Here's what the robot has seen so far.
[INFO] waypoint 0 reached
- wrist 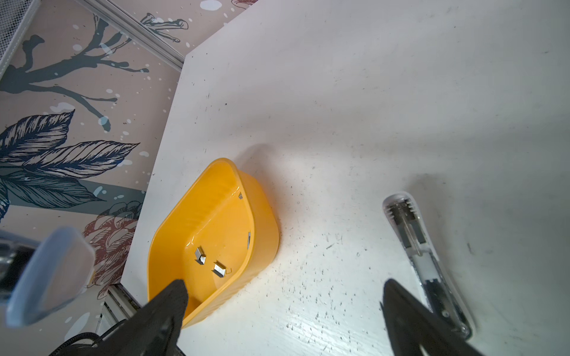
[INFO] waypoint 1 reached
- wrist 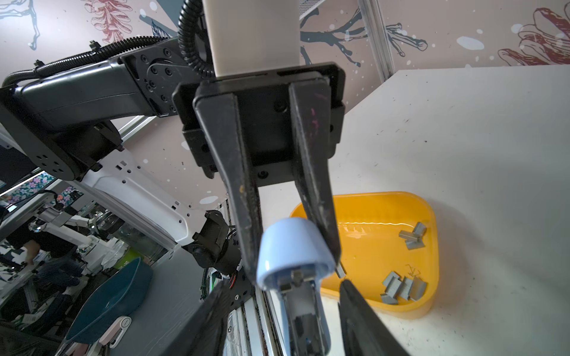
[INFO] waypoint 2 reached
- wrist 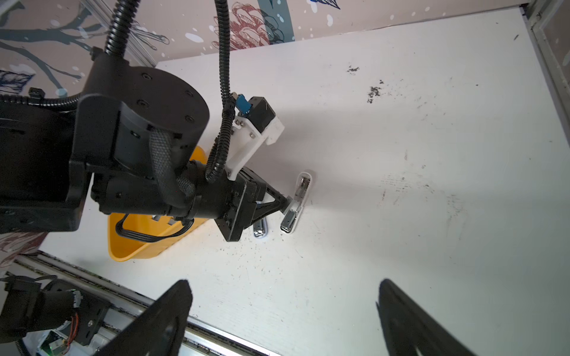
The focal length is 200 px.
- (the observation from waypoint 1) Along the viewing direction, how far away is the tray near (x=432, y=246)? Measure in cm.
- 24 cm
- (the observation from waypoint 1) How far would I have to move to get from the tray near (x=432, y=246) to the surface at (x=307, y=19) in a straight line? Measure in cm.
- 68 cm
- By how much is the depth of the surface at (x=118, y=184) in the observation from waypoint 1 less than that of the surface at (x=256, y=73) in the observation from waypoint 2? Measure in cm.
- 28 cm
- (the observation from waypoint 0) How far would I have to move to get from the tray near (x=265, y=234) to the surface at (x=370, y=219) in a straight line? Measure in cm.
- 12 cm
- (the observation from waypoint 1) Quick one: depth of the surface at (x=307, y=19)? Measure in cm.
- 64 cm
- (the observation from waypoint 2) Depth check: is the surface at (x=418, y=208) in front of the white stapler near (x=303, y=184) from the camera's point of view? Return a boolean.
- true
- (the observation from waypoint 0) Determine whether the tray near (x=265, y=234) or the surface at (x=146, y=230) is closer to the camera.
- the tray near (x=265, y=234)
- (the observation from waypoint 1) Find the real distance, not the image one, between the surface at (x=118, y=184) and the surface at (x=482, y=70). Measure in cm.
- 81 cm
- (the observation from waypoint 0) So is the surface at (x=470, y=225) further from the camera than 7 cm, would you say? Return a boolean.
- true
